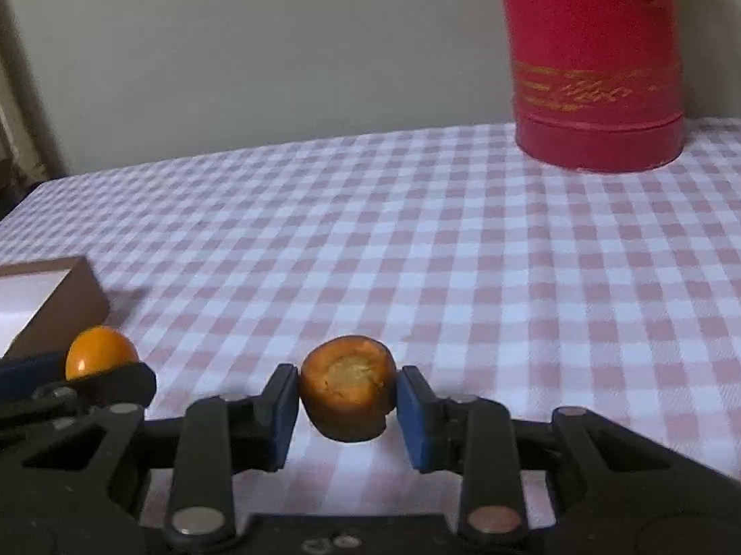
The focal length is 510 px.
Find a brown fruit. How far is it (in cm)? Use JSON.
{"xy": [347, 380], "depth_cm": 13.4}
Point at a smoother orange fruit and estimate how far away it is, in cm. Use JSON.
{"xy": [99, 349], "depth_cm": 17.3}
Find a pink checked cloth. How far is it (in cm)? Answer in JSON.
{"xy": [715, 301], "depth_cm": 20.7}
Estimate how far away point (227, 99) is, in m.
0.570
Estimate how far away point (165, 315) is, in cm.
30.6
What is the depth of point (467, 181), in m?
0.372
